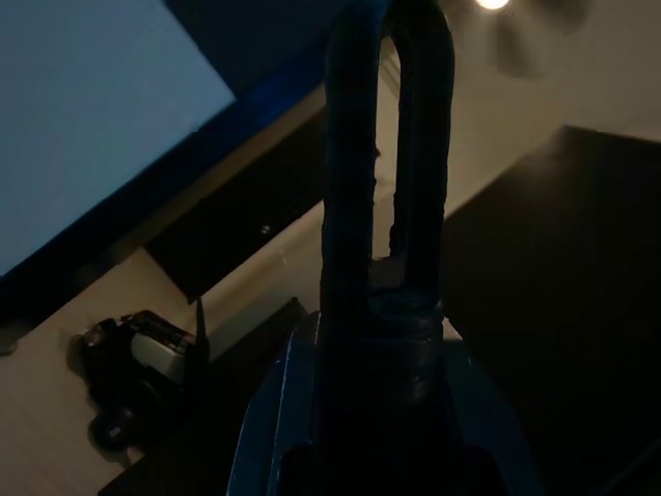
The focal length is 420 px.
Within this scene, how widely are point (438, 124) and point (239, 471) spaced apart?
0.064 meters

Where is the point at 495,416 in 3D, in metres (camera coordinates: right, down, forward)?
(0.028, 0.029, 0.071)

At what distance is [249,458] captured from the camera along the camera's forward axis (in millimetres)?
66

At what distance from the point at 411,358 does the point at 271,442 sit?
2.7cm

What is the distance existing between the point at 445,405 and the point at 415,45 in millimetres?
63

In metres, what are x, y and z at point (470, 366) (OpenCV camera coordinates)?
(0.026, 0.023, 0.079)

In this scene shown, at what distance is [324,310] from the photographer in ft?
0.240

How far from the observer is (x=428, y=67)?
0.071 meters

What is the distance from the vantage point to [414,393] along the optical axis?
7.5 cm

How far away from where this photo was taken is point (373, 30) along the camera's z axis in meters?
0.064

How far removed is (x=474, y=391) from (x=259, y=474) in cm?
3.9

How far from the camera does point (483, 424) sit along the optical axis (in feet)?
0.228

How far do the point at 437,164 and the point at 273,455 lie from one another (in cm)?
5.4

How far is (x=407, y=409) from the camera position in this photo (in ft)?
0.246

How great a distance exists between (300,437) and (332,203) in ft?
0.125

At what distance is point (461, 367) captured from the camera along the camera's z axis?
78 mm

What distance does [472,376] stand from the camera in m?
0.077

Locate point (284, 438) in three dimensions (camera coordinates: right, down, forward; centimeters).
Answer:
(-0.7, 3.1, 6.8)
